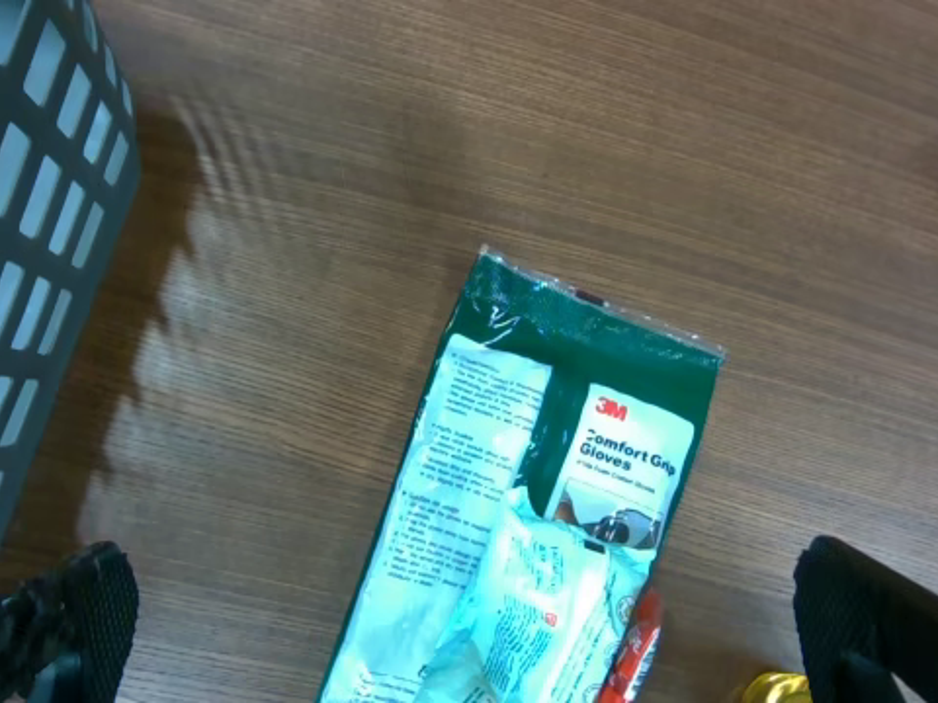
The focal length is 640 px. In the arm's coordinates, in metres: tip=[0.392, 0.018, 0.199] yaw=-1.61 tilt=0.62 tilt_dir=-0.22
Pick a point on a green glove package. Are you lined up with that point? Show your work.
Green glove package: pixel (567, 393)
Going straight down, the gripper lands at: (411, 490)
Error right in the image ≈ 0.073 m
Error up in the image ≈ 0.045 m
Image right, in the arm's axes = (cos(yaw), sin(yaw)) = (cos(-1.61), sin(-1.61)) = (-0.039, -0.999)
Image up, in the arm's axes = (-sin(yaw), cos(yaw)) = (0.999, -0.039)
Move = error right × image right + error up × image up = 0.073 × (-0.039, -0.999) + 0.045 × (0.999, -0.039) = (0.042, -0.075) m
Target = tip + move = (0.392, 0.018) + (0.042, -0.075) = (0.434, -0.057) m
Length of the move = √(0.042² + (-0.075)²) = 0.086 m
Lined up (within 0.02 m)? 0.086 ≥ 0.02, so no
